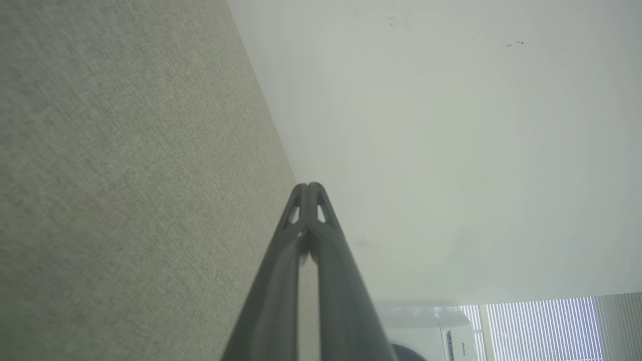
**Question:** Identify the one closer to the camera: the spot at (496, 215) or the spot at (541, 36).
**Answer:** spot at (541, 36)

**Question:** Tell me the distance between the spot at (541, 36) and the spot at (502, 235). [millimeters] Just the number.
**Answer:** 632

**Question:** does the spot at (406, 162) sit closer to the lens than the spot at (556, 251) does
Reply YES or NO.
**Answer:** YES

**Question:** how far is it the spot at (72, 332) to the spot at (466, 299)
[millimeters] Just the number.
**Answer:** 1288

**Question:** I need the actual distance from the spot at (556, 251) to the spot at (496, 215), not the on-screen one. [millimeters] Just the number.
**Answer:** 335

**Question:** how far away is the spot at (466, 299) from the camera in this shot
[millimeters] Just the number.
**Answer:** 1044

